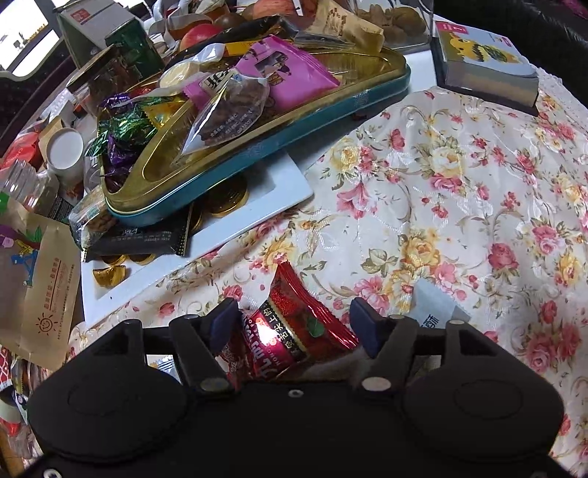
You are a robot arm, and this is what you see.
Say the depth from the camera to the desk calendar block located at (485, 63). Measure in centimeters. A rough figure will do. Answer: It's 18 cm away.
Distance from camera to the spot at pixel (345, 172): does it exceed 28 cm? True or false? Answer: false
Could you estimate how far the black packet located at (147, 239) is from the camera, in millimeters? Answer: The depth is 177 mm.
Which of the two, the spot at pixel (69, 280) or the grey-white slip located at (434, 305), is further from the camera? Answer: It would be the spot at pixel (69, 280).
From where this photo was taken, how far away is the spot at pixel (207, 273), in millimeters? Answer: Somewhere near 176 mm.
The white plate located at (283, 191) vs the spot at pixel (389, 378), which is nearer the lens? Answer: The spot at pixel (389, 378).
